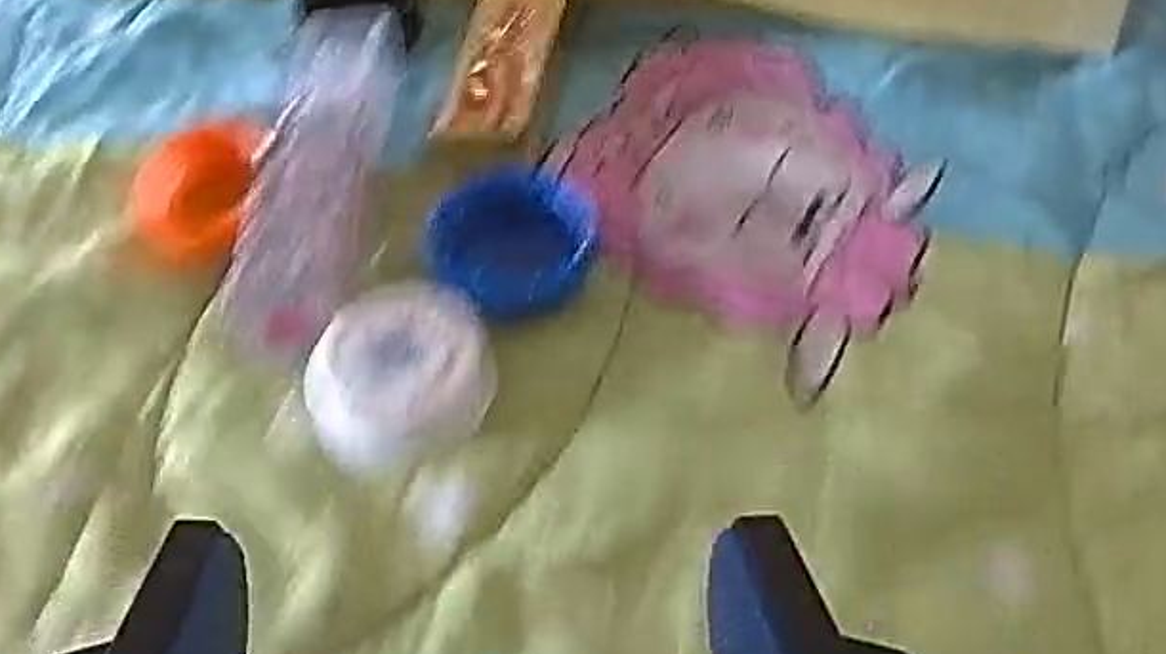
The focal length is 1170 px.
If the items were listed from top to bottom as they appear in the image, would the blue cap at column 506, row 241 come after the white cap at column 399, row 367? no
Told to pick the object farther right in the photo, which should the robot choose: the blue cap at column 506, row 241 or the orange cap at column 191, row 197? the blue cap
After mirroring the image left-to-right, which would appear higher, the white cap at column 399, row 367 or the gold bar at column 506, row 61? the gold bar
